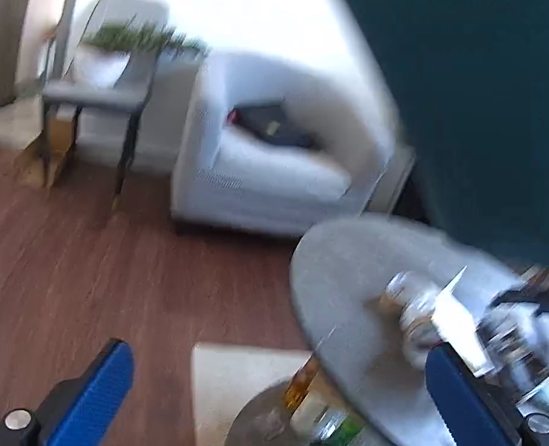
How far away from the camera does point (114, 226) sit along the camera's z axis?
48.81 inches

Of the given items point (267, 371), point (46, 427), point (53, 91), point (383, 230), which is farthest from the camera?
point (53, 91)

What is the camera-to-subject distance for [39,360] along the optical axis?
2.246ft

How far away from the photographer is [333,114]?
1462 mm

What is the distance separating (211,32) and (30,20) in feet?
5.433

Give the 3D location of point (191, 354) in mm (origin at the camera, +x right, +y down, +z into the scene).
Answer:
(-208, 327, 868)

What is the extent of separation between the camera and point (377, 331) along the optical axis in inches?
12.86

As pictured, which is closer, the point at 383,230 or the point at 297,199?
the point at 383,230

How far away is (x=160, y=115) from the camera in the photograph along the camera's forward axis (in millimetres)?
1610

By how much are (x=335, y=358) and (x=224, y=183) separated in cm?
94.7

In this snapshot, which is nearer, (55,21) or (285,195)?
(285,195)

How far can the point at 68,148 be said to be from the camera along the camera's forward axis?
58.42 inches

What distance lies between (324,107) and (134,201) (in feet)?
2.881

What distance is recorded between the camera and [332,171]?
1.295 m

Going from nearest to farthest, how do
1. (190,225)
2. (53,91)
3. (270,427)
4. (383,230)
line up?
(383,230) < (270,427) < (53,91) < (190,225)

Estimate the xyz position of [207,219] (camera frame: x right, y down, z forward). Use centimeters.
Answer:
(-22.8, -1.4, 125.4)

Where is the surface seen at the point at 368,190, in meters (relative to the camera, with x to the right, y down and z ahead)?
(0.339, -0.118, 1.307)

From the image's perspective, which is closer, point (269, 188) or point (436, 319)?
point (436, 319)

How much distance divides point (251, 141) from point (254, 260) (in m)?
0.429

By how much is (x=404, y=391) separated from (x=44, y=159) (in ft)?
4.732

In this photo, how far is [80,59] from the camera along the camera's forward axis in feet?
3.725

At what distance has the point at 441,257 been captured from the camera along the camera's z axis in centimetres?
52.9

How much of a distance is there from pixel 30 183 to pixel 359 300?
4.860 ft
